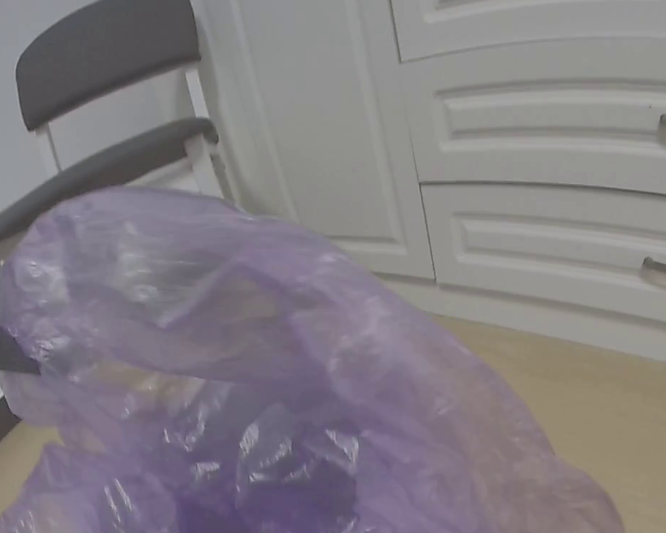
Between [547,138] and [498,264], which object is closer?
[547,138]

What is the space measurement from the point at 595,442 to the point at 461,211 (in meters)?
0.393

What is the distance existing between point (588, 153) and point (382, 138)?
321 mm

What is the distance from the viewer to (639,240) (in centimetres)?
38.1

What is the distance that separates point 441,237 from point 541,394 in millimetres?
306

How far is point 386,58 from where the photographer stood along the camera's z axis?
21.64 inches

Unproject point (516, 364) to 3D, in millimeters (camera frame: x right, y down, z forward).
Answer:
(283, 144, 516)

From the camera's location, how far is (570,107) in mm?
391

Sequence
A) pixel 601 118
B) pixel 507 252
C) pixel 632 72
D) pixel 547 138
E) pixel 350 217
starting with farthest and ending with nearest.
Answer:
pixel 350 217, pixel 507 252, pixel 547 138, pixel 601 118, pixel 632 72

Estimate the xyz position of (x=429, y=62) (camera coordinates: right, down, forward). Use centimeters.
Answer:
(11.5, -28.9, 50.4)

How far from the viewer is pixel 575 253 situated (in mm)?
455

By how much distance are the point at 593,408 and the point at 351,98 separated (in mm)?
605

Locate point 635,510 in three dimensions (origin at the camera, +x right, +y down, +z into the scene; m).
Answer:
(0.304, 0.240, 0.239)

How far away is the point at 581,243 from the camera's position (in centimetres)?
44.3

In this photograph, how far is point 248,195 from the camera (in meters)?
0.962

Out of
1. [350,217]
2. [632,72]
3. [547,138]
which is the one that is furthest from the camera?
[350,217]

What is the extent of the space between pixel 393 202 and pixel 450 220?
112mm

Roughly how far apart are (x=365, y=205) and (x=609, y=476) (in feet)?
1.944

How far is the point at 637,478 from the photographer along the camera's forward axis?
270 millimetres

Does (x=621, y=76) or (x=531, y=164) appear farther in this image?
(x=531, y=164)

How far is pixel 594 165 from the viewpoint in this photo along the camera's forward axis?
39.3cm

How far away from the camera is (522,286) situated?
542mm

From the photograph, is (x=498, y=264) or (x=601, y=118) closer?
(x=601, y=118)
